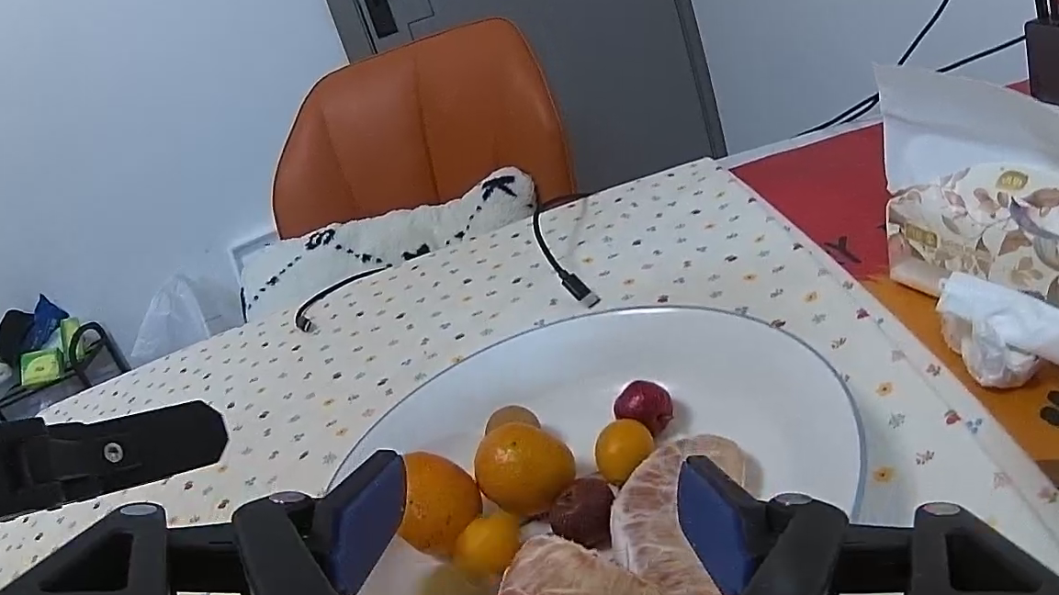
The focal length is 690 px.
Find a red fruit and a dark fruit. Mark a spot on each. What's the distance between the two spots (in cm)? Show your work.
Red fruit: at (644, 402), depth ≈ 27.8 cm
Dark fruit: at (582, 510), depth ≈ 23.7 cm
Gap in the image plane ≈ 4.3 cm
Depth gap = 27.8 − 23.7 = 4.1 cm
Total distance = √(gap in the image plane² + depth gap²) = √(4.3² + 4.1²) = 5.9 cm
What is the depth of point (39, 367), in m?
1.55
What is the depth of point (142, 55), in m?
1.50
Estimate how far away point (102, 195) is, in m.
1.61
